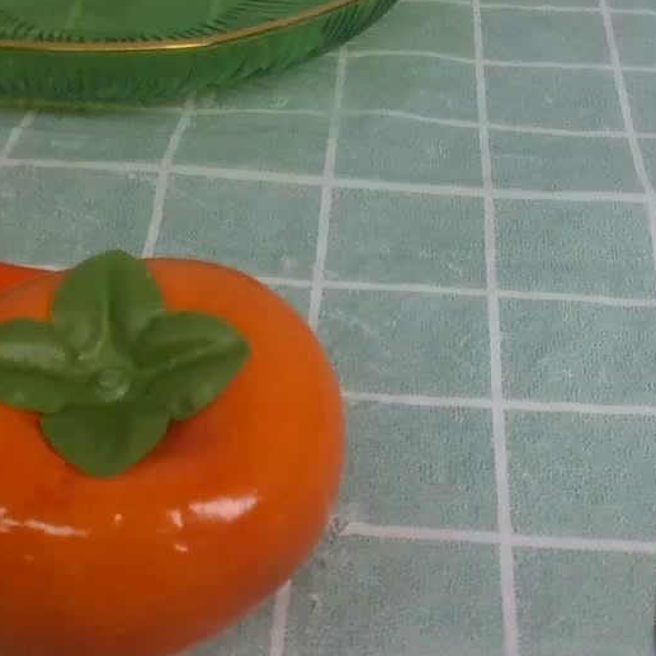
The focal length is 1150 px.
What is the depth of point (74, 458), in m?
0.20
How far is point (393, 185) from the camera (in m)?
0.35
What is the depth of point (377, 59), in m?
0.40
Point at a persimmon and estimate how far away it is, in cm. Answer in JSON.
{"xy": [108, 446], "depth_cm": 19.8}
